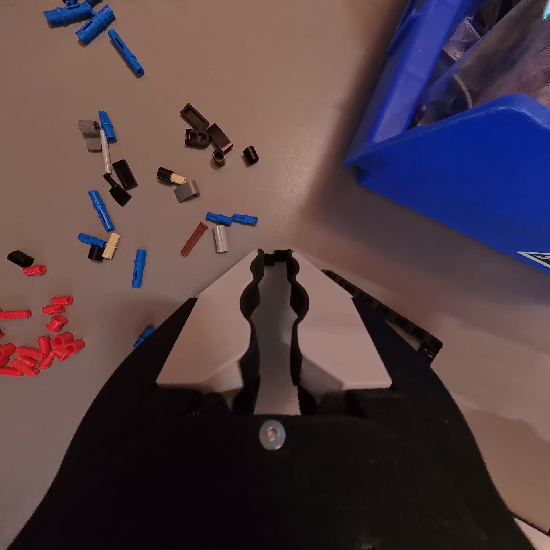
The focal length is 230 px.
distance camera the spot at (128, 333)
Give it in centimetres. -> 15
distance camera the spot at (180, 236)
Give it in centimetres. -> 15
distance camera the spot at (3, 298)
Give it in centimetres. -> 14
